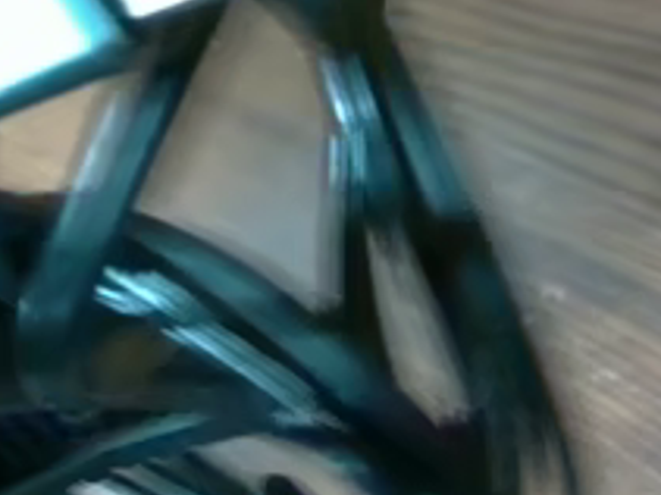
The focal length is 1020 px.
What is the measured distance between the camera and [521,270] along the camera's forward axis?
0.240 meters

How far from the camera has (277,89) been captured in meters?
0.308

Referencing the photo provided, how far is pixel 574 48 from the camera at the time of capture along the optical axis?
0.686 ft

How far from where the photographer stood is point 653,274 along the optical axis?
0.210 m

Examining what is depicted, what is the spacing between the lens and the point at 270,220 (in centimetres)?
33.5

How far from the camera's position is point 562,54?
8.34 inches

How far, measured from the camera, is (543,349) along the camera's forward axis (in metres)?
0.241

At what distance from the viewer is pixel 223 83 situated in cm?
33.9

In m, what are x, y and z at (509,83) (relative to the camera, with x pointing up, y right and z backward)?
(0.035, 0.036, -0.227)

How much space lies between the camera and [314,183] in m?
0.305
